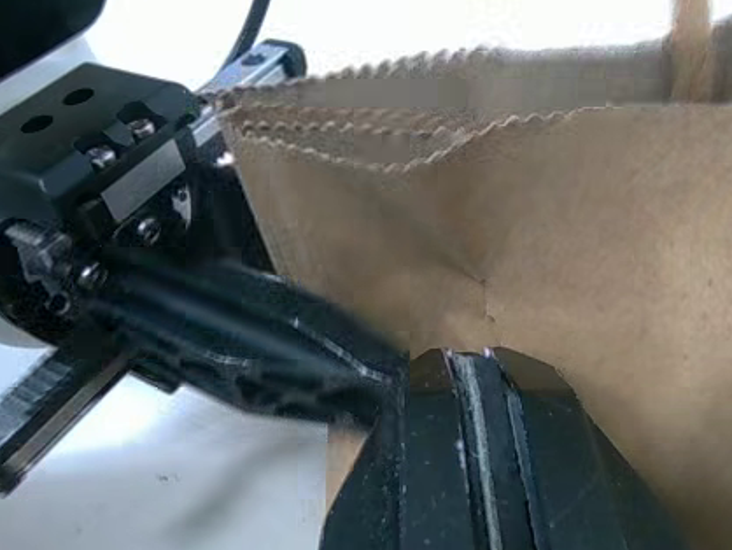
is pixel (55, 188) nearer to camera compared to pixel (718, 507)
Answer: No
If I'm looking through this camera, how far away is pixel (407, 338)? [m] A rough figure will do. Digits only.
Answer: 0.11
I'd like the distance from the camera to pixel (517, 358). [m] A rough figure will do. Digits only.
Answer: 0.08
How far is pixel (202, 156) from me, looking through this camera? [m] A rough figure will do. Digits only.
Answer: 0.13
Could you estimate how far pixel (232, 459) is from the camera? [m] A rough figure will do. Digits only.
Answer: 0.19
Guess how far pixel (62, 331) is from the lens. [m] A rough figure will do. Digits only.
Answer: 0.15
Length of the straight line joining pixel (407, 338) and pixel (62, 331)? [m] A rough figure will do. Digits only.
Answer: 0.08
